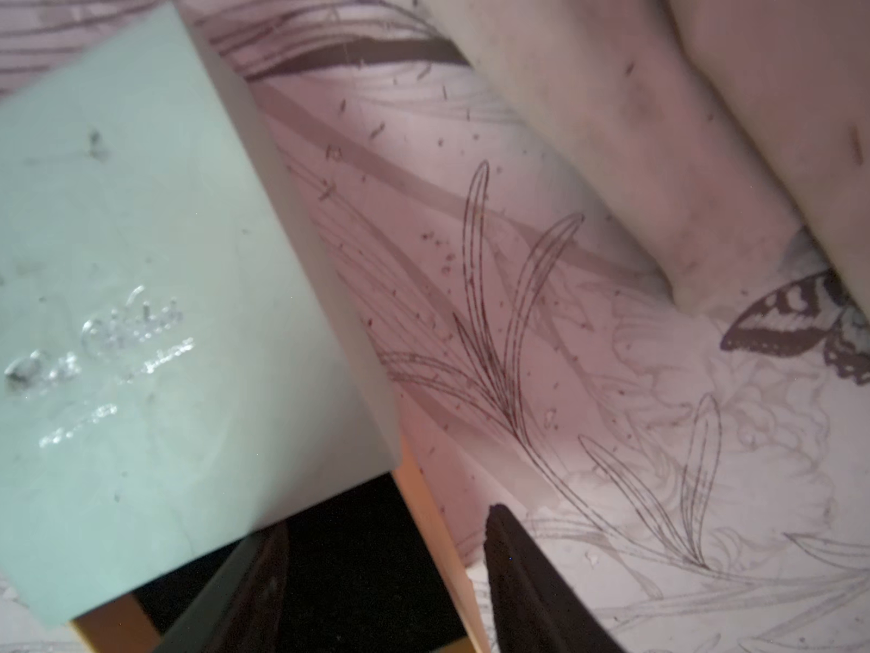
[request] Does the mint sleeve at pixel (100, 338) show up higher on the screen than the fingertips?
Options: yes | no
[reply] yes
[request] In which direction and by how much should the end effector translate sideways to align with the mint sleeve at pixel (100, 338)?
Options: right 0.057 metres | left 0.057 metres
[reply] left 0.057 metres
